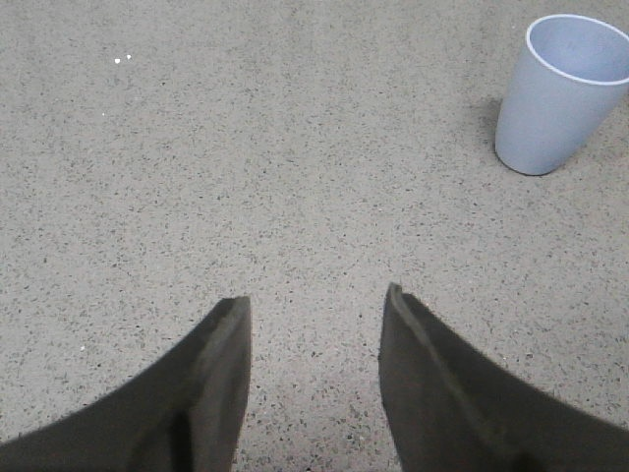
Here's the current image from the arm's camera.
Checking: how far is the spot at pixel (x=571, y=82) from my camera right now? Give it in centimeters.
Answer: Looks like 30.9 centimeters.
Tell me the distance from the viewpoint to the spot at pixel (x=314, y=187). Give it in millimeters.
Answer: I'd say 386 millimeters.
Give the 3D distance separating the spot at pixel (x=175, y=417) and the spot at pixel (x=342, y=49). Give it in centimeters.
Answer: Straight line: 47.0 centimeters.
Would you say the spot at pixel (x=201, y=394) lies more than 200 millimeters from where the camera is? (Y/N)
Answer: N.
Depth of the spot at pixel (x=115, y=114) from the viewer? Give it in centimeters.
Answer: 42.8 centimeters, roughly.
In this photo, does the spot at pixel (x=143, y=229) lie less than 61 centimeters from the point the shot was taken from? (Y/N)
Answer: Y.
